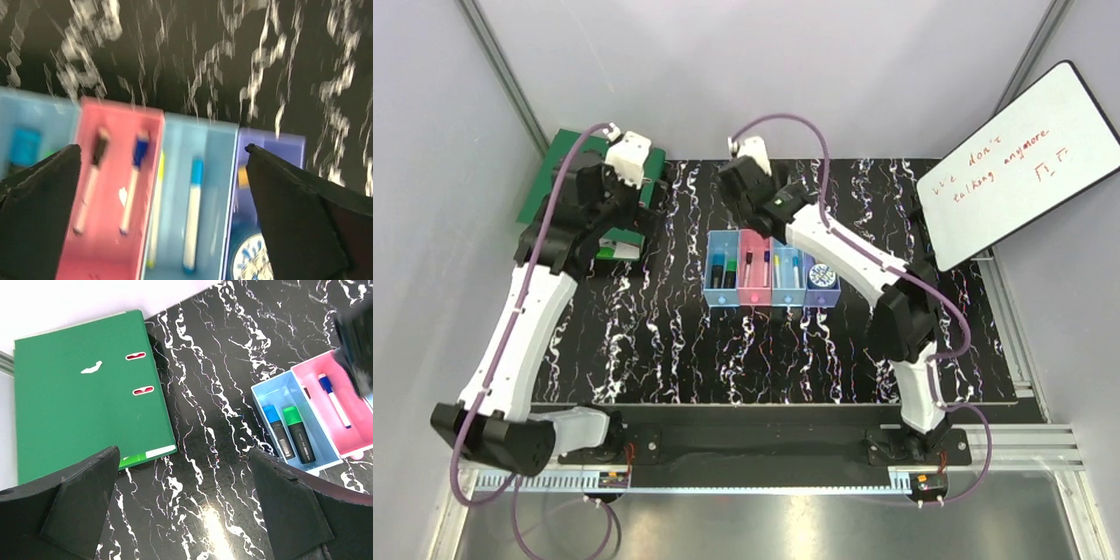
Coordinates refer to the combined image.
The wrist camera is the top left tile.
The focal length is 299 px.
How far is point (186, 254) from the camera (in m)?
0.332
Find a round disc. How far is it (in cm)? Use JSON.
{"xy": [252, 267], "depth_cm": 27.9}
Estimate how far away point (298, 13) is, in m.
0.405
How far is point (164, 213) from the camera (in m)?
0.337
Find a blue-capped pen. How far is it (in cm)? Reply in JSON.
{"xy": [192, 213], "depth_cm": 33.7}
